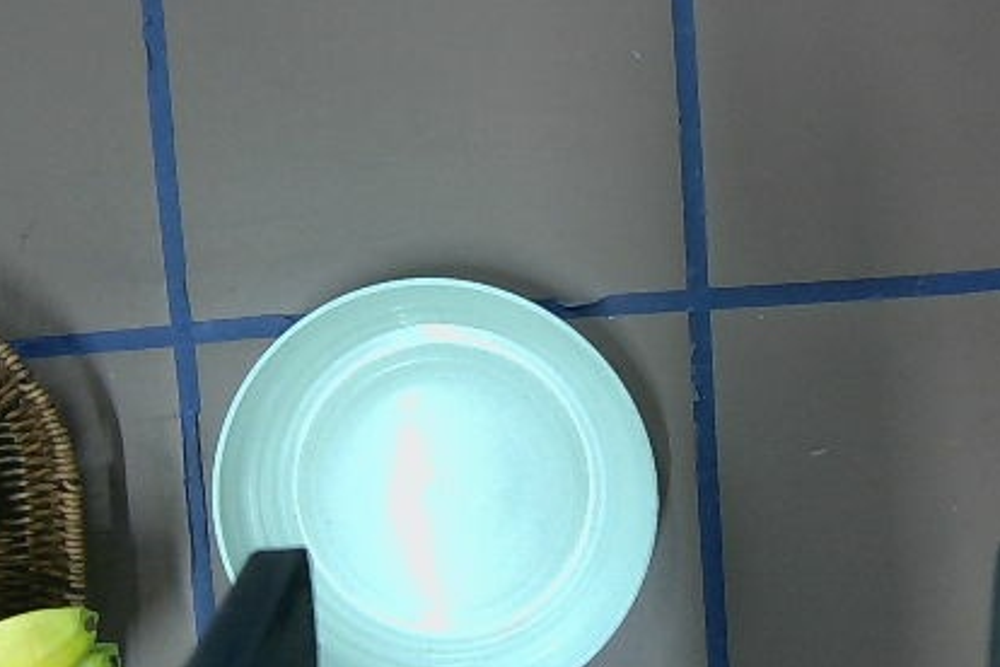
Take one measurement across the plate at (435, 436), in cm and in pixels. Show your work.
Physical size ≈ 19.8 cm
Edges: (296, 327), (586, 664)
Size in pixels = sqrt((586 - 296)^2 + (664 - 327)^2) = 445 px
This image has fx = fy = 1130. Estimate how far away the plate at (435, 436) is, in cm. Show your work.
Depth = focal length * physical size / size in pixels = 1130 * 19.8 / 445 = 50.3 cm
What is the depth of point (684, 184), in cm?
50.9
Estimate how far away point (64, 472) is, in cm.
49.4
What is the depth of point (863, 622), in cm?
51.9
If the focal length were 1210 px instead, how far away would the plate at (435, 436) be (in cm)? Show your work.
Depth = focal length * physical size / size in pixels = 1210 * 19.8 / 445 = 53.8 cm
